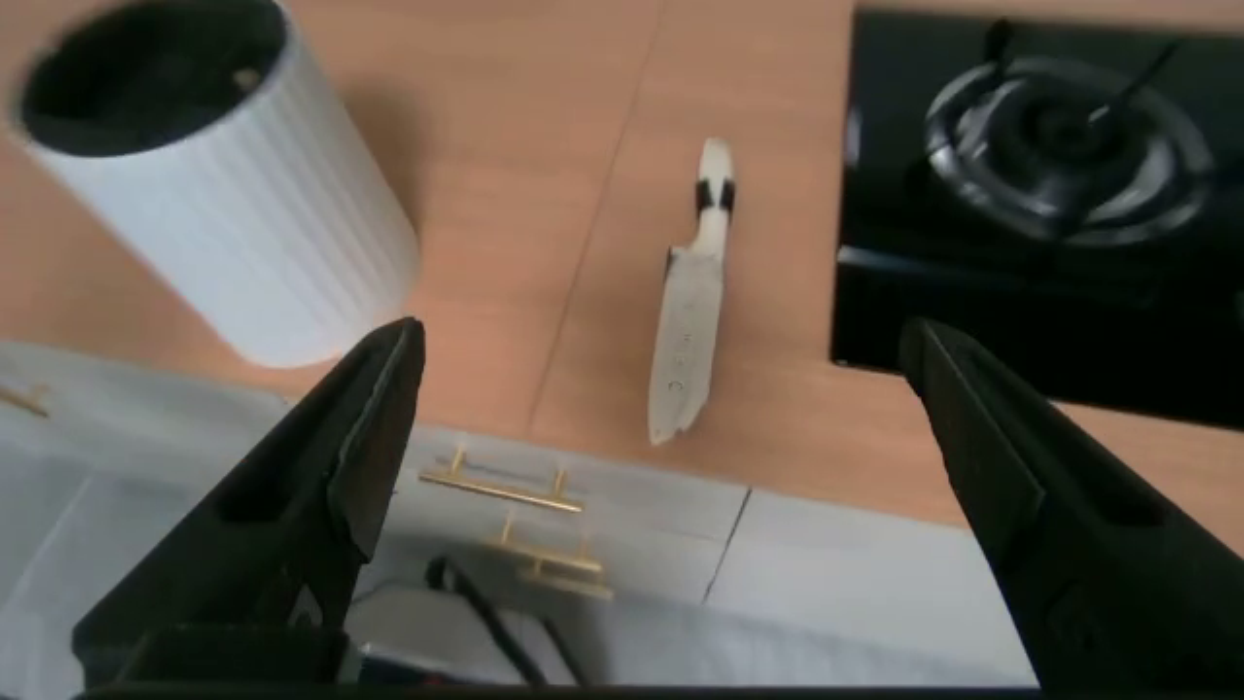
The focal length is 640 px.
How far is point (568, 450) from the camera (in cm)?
44.0
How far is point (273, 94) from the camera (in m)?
0.321
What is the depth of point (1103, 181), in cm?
51.7
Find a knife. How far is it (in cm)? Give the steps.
Position in the image: (692, 263)
Edge pixels: (665, 288), (722, 296)
Size in pixels = √((722 − 665)² + (296 − 288)²) = 58 px
True size ≈ 4.4 cm
Distance = focal length × true size ÷ size in pixels = 640 × 4.4 ÷ 58 = 48.6 cm
